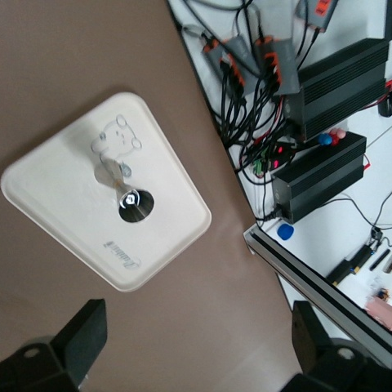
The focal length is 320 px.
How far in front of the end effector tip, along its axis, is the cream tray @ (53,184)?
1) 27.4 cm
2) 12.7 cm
1
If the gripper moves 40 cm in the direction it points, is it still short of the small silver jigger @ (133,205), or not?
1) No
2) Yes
1
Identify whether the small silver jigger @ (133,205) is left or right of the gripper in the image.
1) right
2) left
2
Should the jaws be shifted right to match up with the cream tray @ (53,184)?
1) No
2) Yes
1
